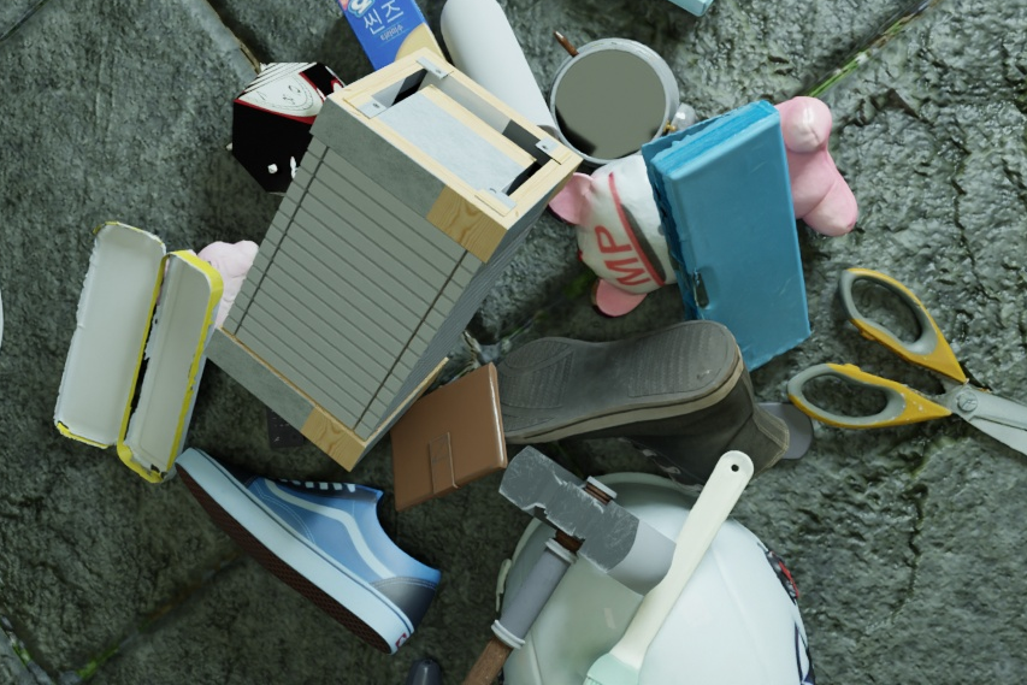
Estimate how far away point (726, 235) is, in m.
0.763
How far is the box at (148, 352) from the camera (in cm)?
93.2
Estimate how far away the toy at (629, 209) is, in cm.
83.3
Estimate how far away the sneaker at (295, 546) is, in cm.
91.8
